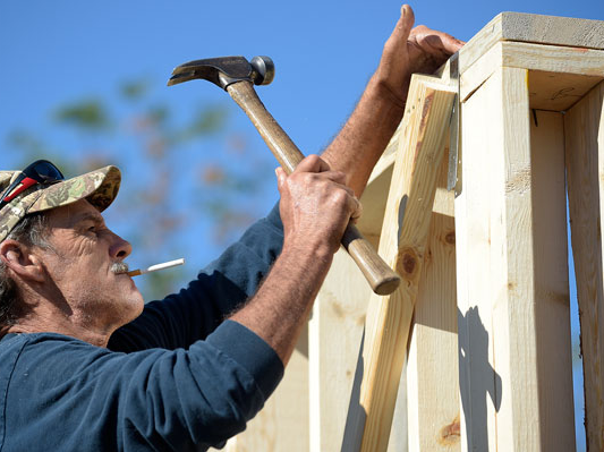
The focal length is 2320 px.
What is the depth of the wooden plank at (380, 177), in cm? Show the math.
Edges: (400, 124), (374, 244)
Real size ≈ 18.8 cm
Size in pixels = √((400 − 374)² + (244 − 124)²) = 123 px
Distance = focal length × real size / size in pixels = 2320 × 18.8 / 123 = 354.6 cm
